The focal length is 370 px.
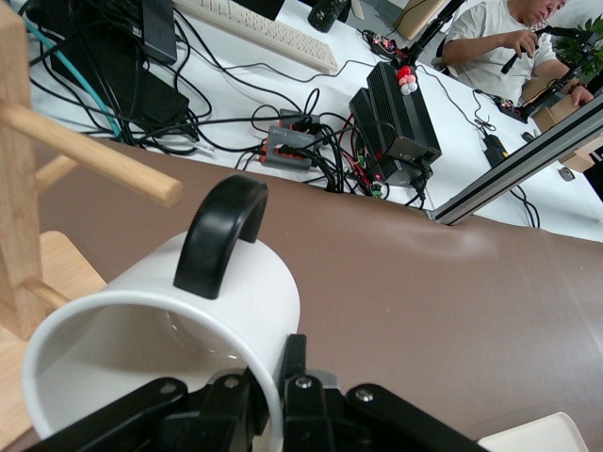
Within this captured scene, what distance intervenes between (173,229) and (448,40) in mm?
1462

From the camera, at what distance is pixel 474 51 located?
4.616 feet

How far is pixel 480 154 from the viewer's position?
1.174 m

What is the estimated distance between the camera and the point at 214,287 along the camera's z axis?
0.122 metres

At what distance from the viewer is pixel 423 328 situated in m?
0.636

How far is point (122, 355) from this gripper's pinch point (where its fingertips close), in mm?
74

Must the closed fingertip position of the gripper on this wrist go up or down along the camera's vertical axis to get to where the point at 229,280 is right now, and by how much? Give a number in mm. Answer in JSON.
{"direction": "up", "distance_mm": 43}

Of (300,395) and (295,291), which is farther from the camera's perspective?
(295,291)

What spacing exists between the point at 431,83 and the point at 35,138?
53.17 inches

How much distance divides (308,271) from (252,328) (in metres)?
0.448

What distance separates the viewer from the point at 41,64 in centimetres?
52.2

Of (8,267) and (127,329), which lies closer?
(127,329)

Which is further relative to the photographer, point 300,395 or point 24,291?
point 24,291

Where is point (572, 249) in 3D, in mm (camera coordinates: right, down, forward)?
(838, 60, 1132)

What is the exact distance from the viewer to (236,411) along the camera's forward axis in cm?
9.9

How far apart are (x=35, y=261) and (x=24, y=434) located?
0.611ft

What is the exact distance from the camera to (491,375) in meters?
0.663

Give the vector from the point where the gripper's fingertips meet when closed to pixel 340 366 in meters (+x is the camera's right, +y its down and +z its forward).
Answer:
(0.061, 0.132, 0.352)

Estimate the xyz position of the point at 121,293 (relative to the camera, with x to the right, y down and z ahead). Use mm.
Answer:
(-59, 20, 117)

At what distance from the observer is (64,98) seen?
51.2 centimetres

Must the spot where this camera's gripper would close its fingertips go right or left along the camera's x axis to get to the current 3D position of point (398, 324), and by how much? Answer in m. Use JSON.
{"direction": "right", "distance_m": 0.167}

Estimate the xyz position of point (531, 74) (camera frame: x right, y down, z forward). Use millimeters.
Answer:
(1157, -791, 1842)

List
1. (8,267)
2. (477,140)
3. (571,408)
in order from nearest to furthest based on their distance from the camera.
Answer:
(8,267), (571,408), (477,140)

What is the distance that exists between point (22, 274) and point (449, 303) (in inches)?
26.35

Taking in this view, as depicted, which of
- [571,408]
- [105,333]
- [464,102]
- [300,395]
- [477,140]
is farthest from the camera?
[464,102]

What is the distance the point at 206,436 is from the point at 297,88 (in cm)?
83.6

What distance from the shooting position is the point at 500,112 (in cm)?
150.5
